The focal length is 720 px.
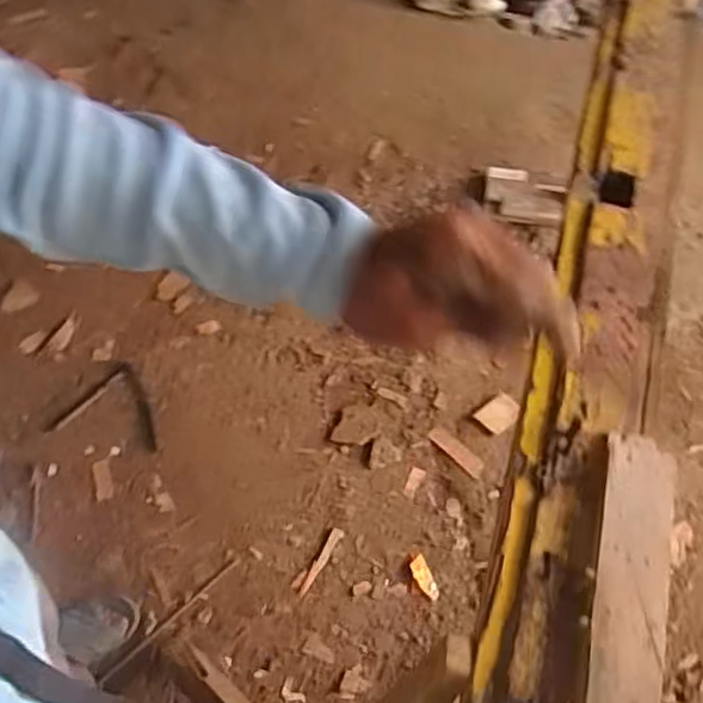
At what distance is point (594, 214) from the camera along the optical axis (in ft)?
2.71

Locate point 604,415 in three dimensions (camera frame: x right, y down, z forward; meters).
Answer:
(0.243, 0.063, 0.675)

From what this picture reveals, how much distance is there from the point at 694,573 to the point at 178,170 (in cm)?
137.8

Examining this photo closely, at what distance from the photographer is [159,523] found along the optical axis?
4.704ft

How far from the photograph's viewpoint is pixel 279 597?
53.48 inches

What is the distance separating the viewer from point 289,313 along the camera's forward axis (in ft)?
5.28

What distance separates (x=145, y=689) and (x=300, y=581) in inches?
12.79

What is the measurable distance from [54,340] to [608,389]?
1290 millimetres

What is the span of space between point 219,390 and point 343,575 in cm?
47.4

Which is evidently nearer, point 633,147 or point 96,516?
point 633,147

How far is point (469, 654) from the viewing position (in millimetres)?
585

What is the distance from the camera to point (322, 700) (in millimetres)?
1267

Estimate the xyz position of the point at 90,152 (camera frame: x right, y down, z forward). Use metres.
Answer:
(-0.132, -0.100, 0.385)

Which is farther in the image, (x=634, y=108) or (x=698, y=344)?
(x=698, y=344)

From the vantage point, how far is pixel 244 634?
1.32 meters

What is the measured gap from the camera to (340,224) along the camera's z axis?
1.255ft

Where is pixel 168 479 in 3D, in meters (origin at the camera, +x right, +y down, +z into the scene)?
(-0.365, 0.264, 1.479)

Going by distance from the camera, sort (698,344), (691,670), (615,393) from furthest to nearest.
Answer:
(698,344) > (691,670) > (615,393)

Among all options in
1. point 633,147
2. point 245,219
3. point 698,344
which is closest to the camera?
point 245,219

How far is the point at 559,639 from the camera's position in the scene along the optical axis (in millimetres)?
570

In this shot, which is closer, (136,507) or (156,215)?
(156,215)

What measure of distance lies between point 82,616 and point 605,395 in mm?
1052

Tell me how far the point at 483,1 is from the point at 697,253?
1.04 metres
